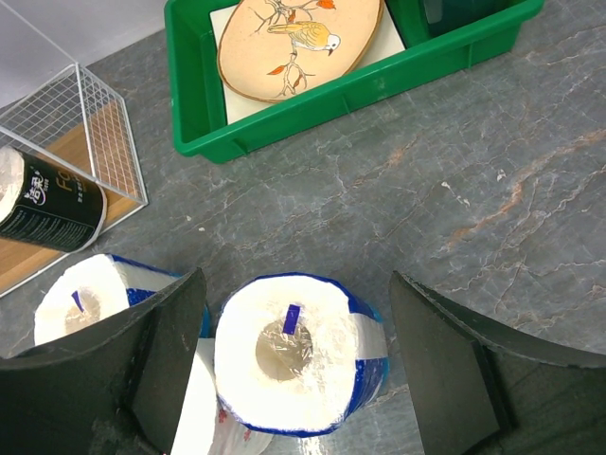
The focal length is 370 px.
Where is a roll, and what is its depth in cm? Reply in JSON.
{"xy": [301, 360], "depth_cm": 23.3}
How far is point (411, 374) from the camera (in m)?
0.12
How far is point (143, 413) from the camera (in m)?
0.09
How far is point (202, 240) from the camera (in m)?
0.42
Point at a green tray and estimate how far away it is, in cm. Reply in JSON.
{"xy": [453, 46], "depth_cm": 32.4}
